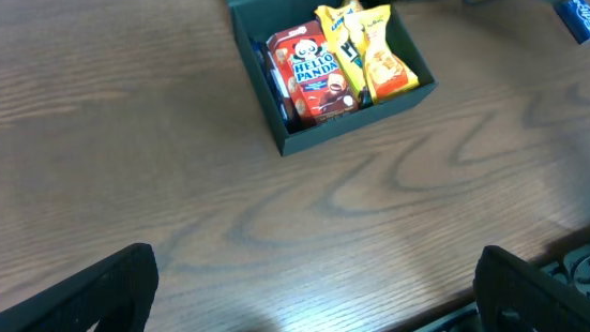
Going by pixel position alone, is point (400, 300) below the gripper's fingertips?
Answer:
Yes.
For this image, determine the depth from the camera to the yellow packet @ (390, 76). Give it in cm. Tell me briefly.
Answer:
43.6 centimeters, roughly.
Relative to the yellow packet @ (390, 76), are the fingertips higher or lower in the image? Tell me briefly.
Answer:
In the image, the fingertips appear lower than the yellow packet @ (390, 76).
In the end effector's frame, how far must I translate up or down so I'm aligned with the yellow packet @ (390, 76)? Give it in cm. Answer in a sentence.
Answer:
You'd move 4.9 centimeters down.
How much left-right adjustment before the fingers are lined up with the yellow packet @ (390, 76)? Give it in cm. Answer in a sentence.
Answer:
That's 9.6 centimeters to the right.
